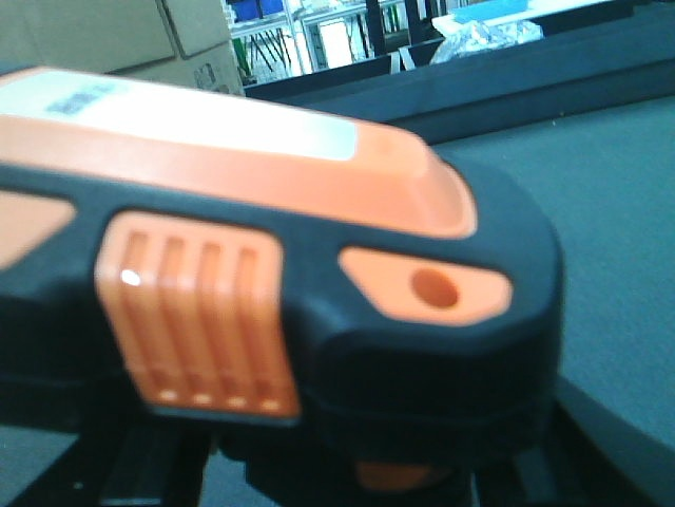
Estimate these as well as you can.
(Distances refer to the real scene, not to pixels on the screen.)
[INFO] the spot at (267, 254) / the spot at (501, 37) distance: 140.5 cm.
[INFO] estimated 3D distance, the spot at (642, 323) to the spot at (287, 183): 29.2 cm.
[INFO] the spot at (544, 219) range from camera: 7.1 cm.
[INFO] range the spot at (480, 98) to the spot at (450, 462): 60.4 cm.
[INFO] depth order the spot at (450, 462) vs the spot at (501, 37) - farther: The spot at (501, 37).
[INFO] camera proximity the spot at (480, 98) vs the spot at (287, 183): The spot at (287, 183).
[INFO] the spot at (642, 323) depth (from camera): 29.2 cm.
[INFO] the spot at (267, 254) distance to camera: 6.0 cm.
